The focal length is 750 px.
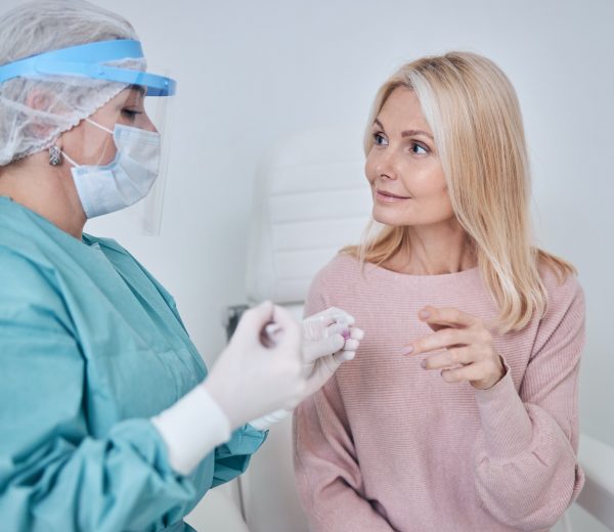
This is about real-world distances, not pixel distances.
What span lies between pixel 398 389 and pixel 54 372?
0.67m

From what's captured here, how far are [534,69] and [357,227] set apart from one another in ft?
2.29

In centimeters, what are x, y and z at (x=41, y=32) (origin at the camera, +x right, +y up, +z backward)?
(-34, 30, -97)

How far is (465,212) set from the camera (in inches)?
51.7

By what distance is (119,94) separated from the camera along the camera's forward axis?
102 cm

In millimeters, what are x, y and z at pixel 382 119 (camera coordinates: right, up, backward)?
(136, 266, -1355)

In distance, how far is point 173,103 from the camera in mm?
1201

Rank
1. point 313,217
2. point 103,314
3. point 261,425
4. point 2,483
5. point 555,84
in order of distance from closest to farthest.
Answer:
point 2,483 < point 103,314 < point 261,425 < point 313,217 < point 555,84

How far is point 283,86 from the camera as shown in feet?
6.32

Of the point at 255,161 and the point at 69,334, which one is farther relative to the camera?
the point at 255,161

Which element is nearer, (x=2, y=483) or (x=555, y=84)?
(x=2, y=483)

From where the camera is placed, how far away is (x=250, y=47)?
6.24ft

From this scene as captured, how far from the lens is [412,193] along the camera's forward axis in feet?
4.25

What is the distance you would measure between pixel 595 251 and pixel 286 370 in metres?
1.42

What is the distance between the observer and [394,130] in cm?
132

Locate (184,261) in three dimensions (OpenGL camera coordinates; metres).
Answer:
(-0.32, 0.01, -1.93)

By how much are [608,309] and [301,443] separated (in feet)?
3.52

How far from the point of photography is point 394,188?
4.25 feet

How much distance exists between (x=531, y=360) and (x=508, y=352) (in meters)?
0.05

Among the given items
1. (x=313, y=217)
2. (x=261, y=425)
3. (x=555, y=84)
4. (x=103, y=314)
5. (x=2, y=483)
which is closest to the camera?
(x=2, y=483)

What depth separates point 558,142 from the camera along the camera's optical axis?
1979 mm

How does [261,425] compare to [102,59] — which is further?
[261,425]

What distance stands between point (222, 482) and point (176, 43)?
1.09 metres
